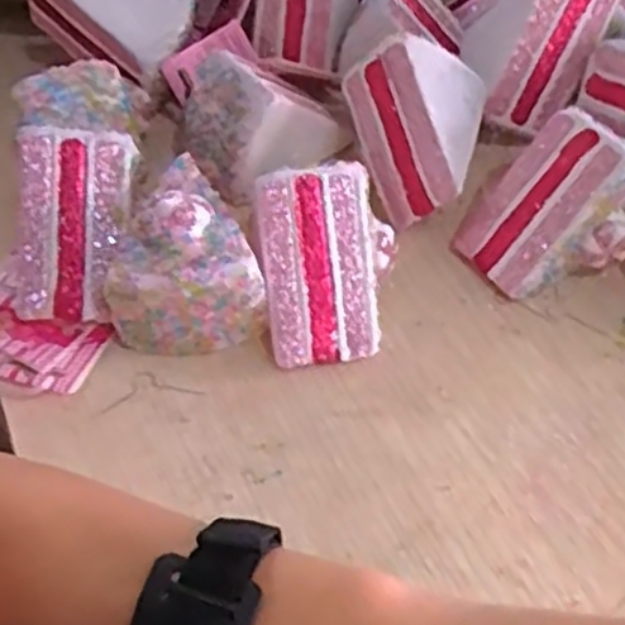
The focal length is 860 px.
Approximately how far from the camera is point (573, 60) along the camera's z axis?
0.458 metres

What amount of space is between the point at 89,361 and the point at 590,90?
291 mm

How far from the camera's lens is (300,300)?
0.384 metres

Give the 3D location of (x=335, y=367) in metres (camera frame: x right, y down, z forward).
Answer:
(0.011, 0.025, 0.389)

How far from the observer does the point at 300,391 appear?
0.385m

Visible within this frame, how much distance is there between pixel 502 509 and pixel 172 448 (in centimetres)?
14.1

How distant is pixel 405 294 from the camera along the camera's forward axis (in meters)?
0.416

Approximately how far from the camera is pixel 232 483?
0.355 m

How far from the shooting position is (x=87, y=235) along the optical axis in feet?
1.316

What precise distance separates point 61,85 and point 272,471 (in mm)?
224

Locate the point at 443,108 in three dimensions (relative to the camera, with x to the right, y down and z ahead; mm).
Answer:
(65, -101, 427)

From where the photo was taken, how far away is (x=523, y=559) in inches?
13.06

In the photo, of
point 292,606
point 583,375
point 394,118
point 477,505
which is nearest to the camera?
point 292,606

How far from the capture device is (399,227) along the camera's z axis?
17.36 inches

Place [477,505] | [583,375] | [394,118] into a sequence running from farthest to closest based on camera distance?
[394,118], [583,375], [477,505]

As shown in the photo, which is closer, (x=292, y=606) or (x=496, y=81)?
(x=292, y=606)

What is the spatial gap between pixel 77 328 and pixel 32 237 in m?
0.045

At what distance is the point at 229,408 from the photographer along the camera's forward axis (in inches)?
15.03

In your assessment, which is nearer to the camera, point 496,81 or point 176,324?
point 176,324

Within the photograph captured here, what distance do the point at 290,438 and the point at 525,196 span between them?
16.2cm

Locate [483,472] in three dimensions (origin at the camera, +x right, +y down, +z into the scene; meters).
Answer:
(0.072, 0.067, 0.354)

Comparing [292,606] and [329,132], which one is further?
[329,132]

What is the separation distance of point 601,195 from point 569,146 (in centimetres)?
2.9
